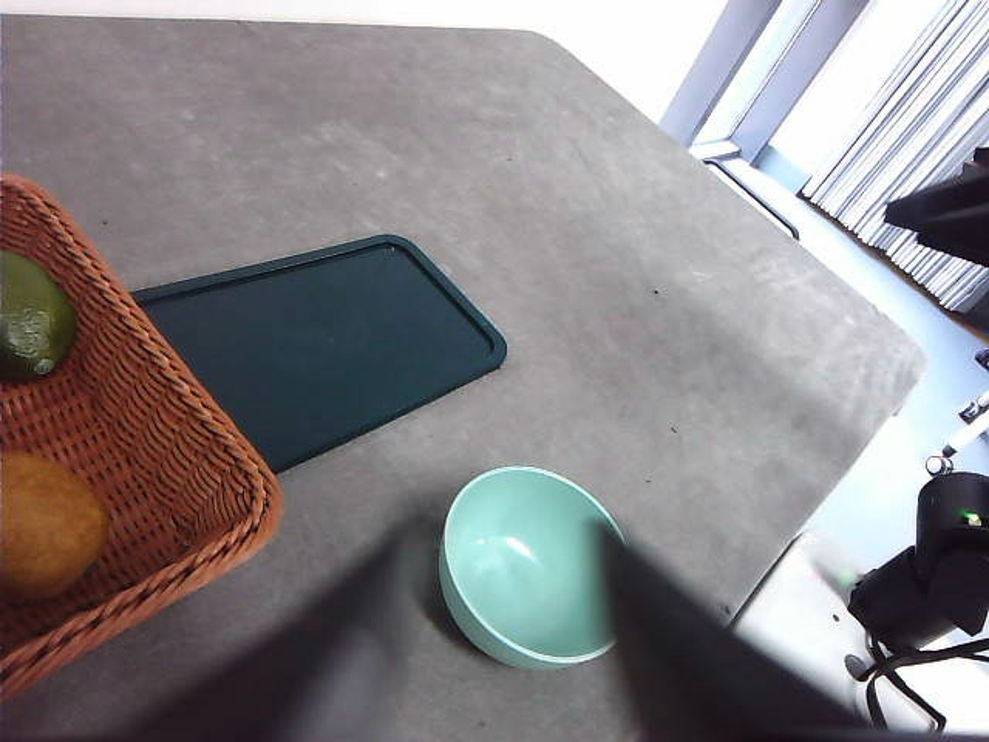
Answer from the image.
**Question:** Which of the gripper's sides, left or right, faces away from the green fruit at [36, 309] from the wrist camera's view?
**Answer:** right

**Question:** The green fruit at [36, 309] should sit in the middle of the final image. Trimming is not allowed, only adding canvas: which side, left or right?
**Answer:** left

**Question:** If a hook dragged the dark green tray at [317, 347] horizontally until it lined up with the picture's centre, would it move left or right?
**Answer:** right

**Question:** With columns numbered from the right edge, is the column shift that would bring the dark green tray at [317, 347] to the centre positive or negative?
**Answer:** negative

